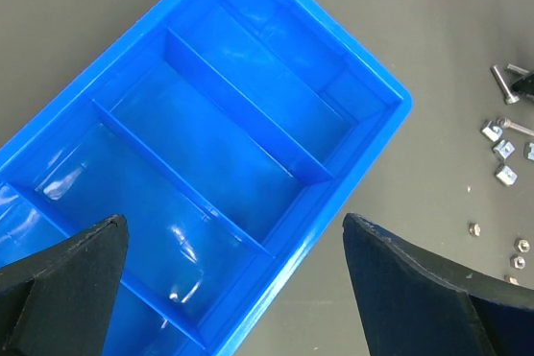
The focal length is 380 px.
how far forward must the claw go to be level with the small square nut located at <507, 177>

Approximately 18.6 cm.

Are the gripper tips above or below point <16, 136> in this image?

In the image, the gripper tips are below point <16, 136>.

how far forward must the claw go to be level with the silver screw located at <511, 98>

Approximately 26.5 cm.

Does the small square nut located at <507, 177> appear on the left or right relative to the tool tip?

Going by the photo, right.

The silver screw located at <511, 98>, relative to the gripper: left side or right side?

The silver screw located at <511, 98>? right.

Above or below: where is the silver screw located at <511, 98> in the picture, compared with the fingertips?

The silver screw located at <511, 98> appears above the fingertips in the picture.

